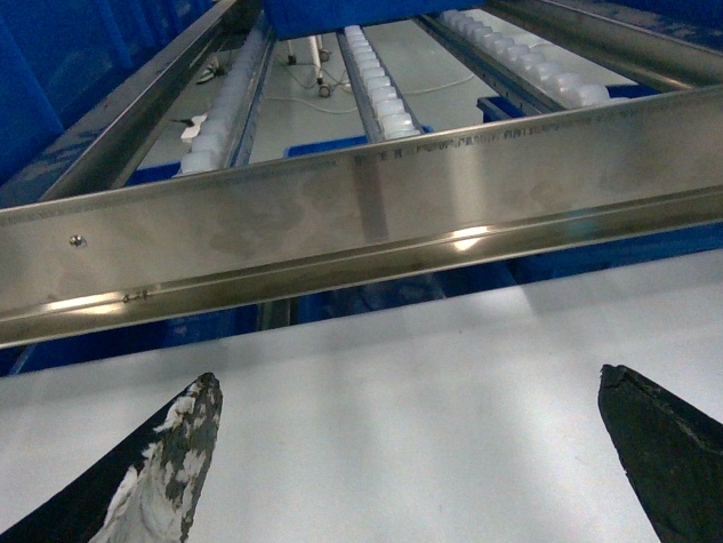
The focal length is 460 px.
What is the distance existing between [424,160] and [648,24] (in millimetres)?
297

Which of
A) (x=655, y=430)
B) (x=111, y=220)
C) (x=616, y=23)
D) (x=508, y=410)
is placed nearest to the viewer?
(x=655, y=430)

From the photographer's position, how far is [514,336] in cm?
36.4

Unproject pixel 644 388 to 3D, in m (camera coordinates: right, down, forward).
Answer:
(0.054, 0.022, 0.086)

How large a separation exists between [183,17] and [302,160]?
2.233 ft

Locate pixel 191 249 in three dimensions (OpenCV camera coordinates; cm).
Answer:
(-10.1, -1.3, 27.7)

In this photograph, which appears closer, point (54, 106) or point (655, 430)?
point (655, 430)

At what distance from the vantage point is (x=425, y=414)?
328 mm

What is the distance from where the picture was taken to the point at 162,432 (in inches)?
3.04

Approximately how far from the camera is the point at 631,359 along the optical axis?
33.8 cm

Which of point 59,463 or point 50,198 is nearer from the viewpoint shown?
point 50,198

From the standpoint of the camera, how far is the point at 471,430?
0.316 m

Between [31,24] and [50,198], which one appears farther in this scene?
[31,24]

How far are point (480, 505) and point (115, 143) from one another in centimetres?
37.3

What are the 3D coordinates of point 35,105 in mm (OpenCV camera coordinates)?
(-238, -121, 344)

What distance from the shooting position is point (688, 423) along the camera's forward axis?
75mm

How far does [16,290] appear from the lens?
281 mm

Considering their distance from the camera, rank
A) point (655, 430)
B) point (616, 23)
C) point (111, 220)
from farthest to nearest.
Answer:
point (616, 23)
point (111, 220)
point (655, 430)

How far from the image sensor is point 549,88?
0.387 metres

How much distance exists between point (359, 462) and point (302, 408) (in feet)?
0.198

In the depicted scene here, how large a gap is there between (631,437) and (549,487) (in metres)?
0.230

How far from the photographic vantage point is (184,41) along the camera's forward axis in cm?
64.1

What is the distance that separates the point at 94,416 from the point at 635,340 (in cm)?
42.5
